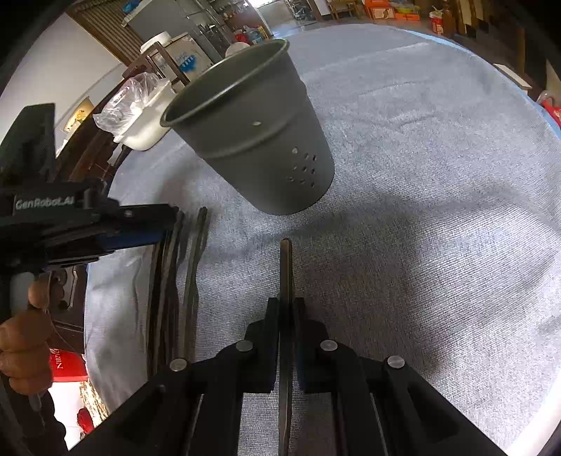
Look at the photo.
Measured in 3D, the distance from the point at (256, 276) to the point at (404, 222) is 103 millimeters.
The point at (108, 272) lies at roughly 256 millimeters from the camera.
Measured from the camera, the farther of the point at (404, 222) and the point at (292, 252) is the point at (292, 252).
